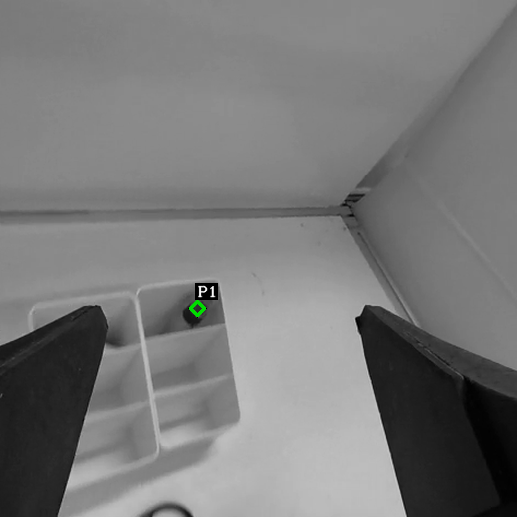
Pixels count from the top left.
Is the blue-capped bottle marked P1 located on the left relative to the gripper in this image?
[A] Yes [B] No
[A]
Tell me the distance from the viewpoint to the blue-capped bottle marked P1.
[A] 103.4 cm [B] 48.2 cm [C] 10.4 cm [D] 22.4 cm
[B]
